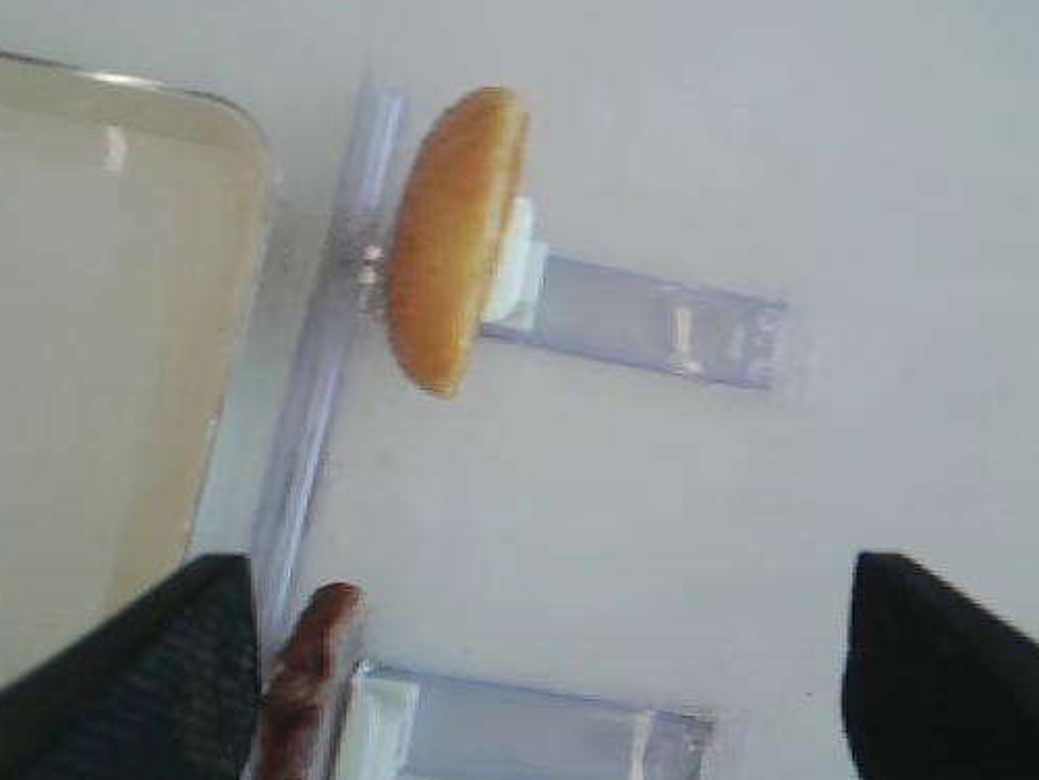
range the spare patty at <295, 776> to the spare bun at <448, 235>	0.14 metres
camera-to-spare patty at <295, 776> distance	0.25 metres
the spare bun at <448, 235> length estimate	0.09 metres
